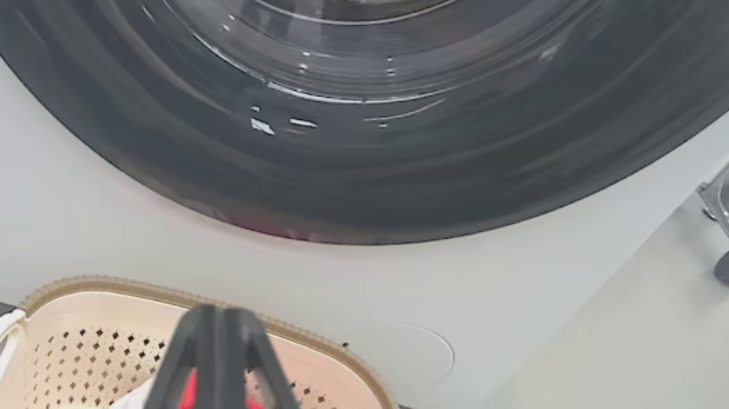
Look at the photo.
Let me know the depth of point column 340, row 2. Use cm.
40.0 centimetres
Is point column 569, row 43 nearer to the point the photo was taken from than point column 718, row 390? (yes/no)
Yes
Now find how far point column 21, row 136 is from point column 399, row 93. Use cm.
23.1 centimetres
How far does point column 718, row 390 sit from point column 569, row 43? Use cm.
68.0 centimetres
